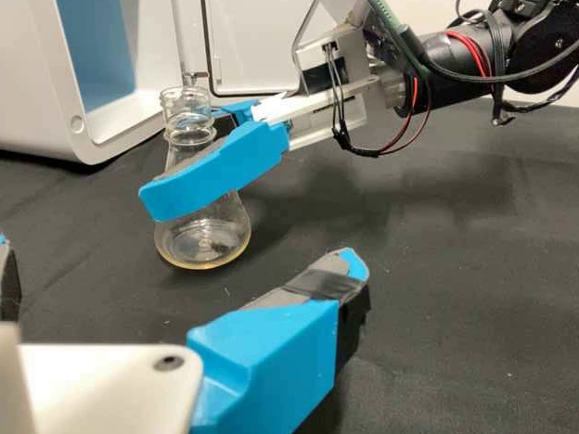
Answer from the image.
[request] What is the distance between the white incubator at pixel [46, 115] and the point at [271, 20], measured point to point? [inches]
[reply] ~13.9 inches
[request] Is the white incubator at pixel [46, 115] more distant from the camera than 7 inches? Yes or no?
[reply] yes
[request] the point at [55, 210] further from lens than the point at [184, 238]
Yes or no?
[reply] yes
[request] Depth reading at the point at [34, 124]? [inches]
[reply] ~18.0 inches
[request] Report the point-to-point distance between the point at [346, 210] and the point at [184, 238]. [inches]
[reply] ~6.8 inches
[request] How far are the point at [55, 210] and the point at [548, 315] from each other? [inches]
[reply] ~17.3 inches
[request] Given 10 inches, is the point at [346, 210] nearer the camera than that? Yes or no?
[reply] no
